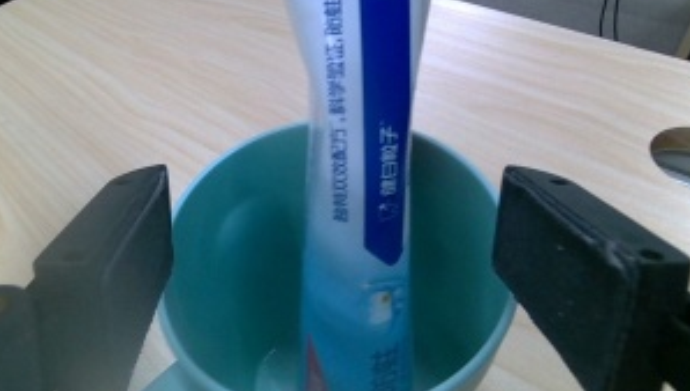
Prompt: Estimate depth: the mug located at (448, 352).
Response: around 16.5 cm

Prompt: Judging from the image, how far is the soft white-and-blue tube located at (355, 121) from the spot at pixel (410, 378)?
Response: around 7.3 cm

Prompt: Distance of the soft white-and-blue tube located at (355, 121) from the lens?
Response: around 10.8 cm

Prompt: Need depth of the spot at pixel (496, 151) from the camera.
Response: around 28.4 cm

Prompt: What's the camera's distance to the spot at pixel (295, 299)?
Response: around 18.9 cm

Prompt: Is the spot at pixel (410, 378) at less than 10 cm from the camera? Write 1 for yes and 0 for no.
Response: 0

Prompt: Could you figure out which of the spot at pixel (369, 369) and the spot at pixel (15, 188) is farther away?
Response: the spot at pixel (15, 188)

Prompt: How do the spot at pixel (126, 96) and the spot at pixel (533, 223) compare, which is closer to the camera?
Response: the spot at pixel (533, 223)

